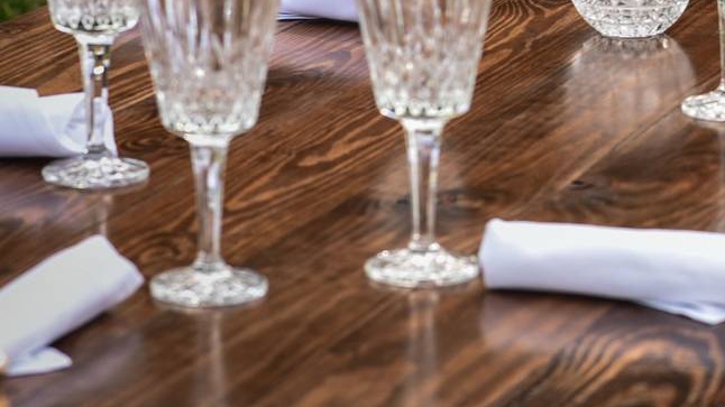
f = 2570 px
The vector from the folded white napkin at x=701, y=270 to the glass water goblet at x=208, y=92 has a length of 0.28 m.
